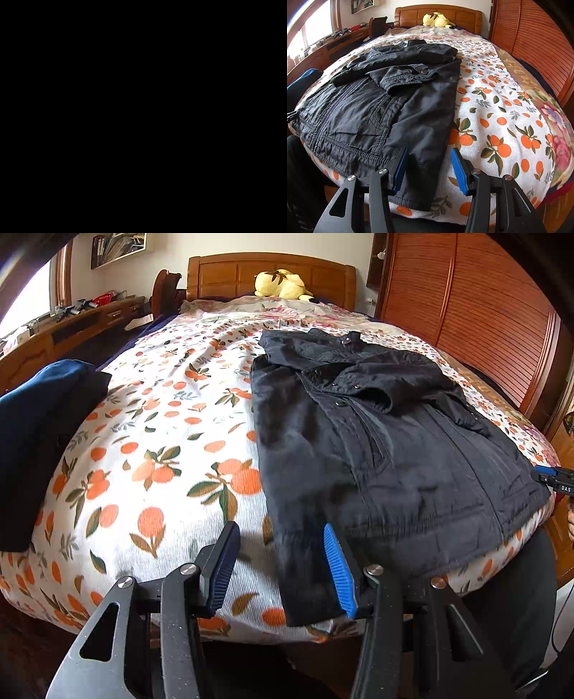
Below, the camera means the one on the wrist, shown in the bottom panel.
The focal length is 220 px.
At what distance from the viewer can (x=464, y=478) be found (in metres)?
0.167

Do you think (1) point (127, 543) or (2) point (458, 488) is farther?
(2) point (458, 488)

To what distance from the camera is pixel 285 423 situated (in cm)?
18.7

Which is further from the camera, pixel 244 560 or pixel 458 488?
pixel 458 488

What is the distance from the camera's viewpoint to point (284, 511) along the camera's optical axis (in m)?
0.123

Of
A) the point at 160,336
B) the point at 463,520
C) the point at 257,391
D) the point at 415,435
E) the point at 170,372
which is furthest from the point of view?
the point at 160,336

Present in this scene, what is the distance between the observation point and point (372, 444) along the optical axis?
178mm

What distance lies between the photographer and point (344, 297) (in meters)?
1.397

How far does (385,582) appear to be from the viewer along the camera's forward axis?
6.3 centimetres

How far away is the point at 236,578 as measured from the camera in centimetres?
11.2

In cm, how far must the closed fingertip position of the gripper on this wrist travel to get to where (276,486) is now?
2.8

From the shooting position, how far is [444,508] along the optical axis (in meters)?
0.138

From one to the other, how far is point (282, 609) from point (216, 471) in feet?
0.338

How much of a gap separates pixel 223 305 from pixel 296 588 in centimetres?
157.3

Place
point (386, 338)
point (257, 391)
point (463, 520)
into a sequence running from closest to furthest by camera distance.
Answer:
point (463, 520)
point (257, 391)
point (386, 338)

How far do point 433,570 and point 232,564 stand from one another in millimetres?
130

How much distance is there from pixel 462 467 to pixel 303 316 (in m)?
1.082

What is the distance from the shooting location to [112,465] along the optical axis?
161 mm

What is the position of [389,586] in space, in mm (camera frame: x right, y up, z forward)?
(36, -38, 61)

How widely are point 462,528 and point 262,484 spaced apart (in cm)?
16.5

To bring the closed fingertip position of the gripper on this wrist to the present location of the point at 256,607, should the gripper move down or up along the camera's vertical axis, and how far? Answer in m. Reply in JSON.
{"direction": "down", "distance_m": 0.042}

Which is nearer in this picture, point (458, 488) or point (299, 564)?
point (299, 564)

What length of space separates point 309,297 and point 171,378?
148.6cm

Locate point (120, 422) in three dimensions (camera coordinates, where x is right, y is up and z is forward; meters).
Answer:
(-0.200, 0.064, 0.215)

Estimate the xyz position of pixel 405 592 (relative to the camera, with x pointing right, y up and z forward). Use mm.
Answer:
(43, -42, 61)

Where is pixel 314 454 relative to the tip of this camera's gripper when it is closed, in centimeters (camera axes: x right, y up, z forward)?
(2.2, 4.8, 2.0)

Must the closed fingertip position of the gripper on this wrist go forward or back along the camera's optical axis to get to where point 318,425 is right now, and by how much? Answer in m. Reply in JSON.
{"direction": "forward", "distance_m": 0.062}
